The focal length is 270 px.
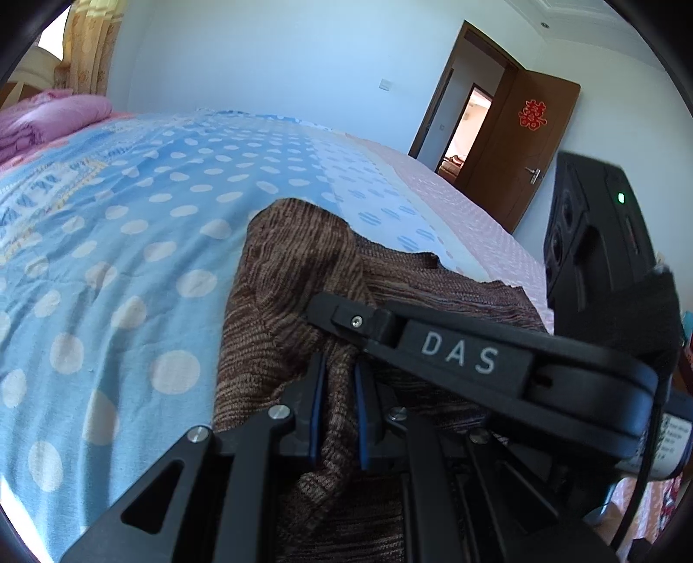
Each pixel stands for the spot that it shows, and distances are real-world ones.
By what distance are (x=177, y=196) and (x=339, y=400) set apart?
290 mm

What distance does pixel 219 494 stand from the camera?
0.055m

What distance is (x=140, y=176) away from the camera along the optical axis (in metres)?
0.260

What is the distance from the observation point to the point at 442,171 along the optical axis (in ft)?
13.484

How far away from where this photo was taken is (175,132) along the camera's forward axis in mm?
440

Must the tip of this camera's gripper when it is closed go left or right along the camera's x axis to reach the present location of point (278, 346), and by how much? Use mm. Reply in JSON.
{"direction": "left", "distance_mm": 27}

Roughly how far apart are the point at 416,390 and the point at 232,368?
93 mm

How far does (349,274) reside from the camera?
0.152m

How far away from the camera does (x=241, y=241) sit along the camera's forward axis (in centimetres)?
21.9

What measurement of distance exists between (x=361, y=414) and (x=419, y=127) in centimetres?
243.1

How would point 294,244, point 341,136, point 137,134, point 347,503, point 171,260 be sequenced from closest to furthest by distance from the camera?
point 347,503
point 294,244
point 171,260
point 137,134
point 341,136

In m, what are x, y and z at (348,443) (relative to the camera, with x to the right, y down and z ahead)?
(0.003, 0.053, 0.085)

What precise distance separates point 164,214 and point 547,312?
0.531 m

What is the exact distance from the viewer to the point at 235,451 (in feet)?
0.200

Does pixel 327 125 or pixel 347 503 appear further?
pixel 327 125

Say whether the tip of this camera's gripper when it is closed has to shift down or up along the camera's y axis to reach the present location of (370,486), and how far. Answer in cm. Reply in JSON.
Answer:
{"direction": "down", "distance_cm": 5.1}

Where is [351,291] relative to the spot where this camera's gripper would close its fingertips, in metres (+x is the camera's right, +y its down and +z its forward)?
(0.007, -0.037, 0.014)

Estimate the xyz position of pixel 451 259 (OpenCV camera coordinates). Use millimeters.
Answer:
(149, -47, 327)

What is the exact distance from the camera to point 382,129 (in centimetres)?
184.7

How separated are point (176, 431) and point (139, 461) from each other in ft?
0.086

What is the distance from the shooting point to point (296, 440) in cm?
6.9

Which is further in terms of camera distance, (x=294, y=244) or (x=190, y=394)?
(x=294, y=244)

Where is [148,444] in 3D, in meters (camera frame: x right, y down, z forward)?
(-0.088, 0.069, 0.085)

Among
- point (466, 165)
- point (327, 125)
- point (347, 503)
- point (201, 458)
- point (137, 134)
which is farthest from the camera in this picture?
point (466, 165)

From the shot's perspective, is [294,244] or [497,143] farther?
[497,143]

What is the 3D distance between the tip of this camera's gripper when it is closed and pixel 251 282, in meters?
0.063

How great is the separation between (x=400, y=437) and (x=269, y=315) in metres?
0.082
